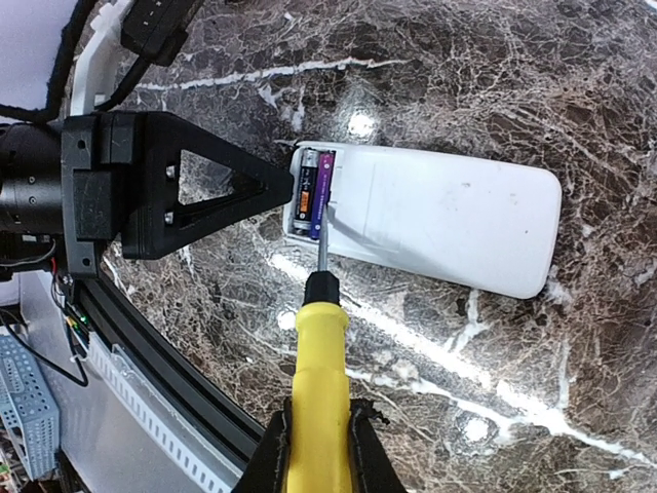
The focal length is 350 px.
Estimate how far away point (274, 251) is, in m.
0.205
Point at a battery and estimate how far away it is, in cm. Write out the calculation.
Pixel: (311, 156)
Opposite edges: (300, 233), (311, 149)
Apparent size = sqrt((311 - 300)^2 + (233 - 149)^2) = 85 px
True size: about 4.4 cm
Distance = focal length * true size / apparent size = 350 * 4.4 / 85 = 18.1 cm
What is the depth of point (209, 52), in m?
0.225
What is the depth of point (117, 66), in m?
0.132
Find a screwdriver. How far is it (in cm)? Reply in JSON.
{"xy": [318, 467], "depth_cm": 6.9}
